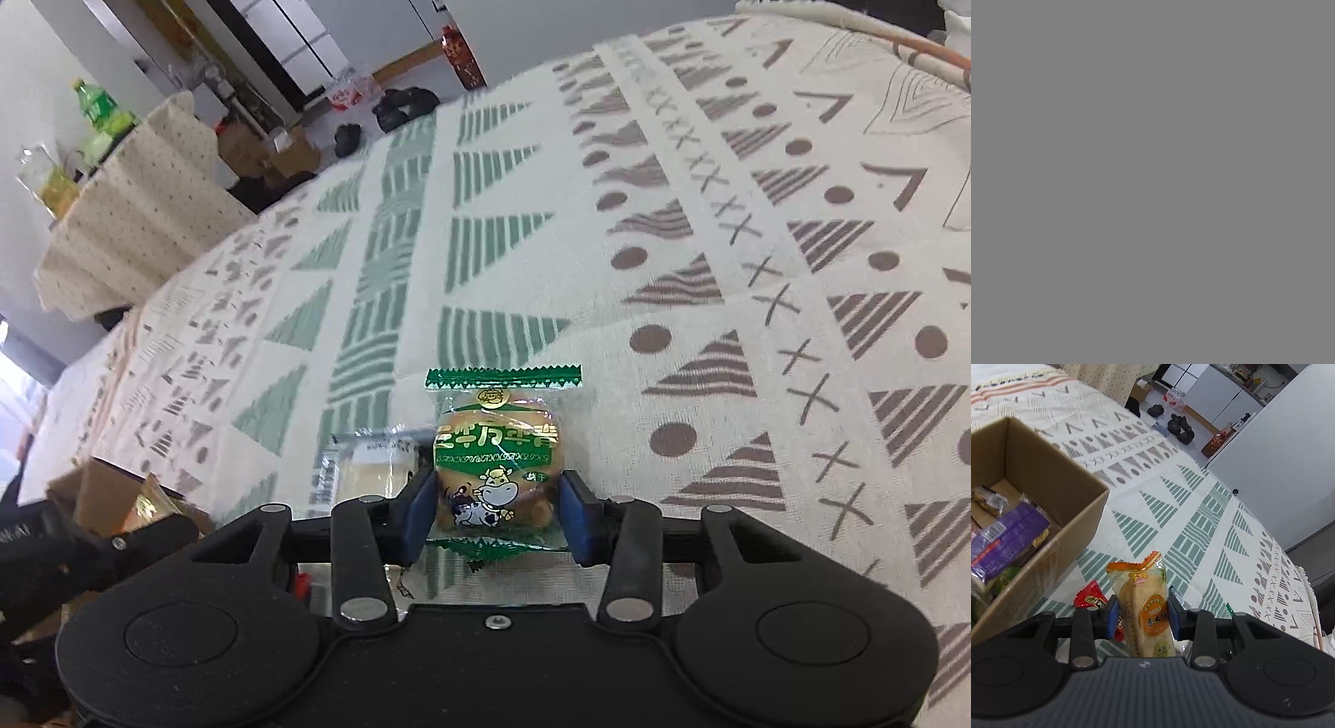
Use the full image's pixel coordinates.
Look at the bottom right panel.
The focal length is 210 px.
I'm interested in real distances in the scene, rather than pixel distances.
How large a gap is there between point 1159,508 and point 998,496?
9.79 inches

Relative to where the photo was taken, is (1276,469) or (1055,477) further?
(1276,469)

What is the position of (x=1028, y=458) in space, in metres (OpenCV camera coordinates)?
(-0.127, -0.091, 0.173)

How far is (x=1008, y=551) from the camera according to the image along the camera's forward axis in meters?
0.139

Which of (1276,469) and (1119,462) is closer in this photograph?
(1119,462)

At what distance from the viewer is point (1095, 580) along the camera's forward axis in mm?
225

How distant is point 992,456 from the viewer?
0.164 m

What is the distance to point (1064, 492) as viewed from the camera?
0.183 metres

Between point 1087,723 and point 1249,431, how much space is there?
1.544 meters

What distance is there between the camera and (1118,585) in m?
0.132

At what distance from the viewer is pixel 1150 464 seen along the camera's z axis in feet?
1.338

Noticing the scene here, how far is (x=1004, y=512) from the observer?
17.5cm

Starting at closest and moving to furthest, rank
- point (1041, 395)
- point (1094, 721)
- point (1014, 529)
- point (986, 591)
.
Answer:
point (1094, 721), point (986, 591), point (1014, 529), point (1041, 395)

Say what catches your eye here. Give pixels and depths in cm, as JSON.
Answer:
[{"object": "rice cracker", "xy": [1146, 610], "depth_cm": 12.7}, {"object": "box", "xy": [1056, 482], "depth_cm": 17.8}]

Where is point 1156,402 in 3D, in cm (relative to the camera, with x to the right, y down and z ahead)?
(5.7, -153.6, 185.0)

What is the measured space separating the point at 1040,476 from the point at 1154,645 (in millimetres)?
187

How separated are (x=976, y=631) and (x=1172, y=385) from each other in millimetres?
3414

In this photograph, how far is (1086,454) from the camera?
33.2 cm
